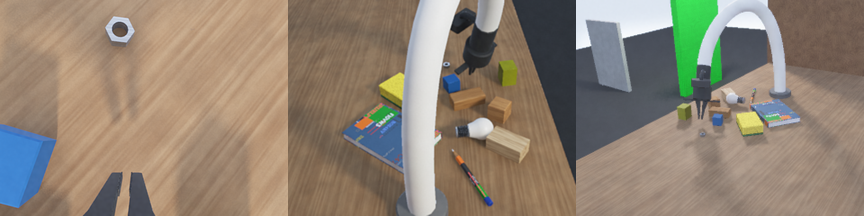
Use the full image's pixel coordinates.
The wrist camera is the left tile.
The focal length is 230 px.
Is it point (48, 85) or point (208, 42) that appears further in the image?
point (208, 42)

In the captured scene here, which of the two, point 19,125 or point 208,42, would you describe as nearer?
point 19,125

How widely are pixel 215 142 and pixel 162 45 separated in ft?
0.25

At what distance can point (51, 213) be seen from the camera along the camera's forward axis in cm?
13.3

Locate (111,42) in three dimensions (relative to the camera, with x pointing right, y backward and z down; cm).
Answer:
(-2.0, -14.5, -4.2)

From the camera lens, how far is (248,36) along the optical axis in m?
0.17

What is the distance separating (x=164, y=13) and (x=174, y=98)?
6.0cm

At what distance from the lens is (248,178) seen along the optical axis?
0.15 metres

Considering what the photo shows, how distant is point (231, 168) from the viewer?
153mm

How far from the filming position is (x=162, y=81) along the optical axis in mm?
153

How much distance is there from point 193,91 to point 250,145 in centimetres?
5.4

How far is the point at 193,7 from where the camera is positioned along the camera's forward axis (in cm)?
16.3

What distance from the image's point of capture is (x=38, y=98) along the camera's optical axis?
0.458 feet

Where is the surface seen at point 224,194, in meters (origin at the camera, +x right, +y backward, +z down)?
(0.053, -0.150, 0.057)

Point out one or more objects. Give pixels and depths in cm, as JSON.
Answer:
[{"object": "nut", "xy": [121, 25], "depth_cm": 14.9}, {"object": "block", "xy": [22, 164], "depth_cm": 10.5}]

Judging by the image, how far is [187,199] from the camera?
0.15 metres

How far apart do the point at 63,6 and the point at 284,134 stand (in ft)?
0.57
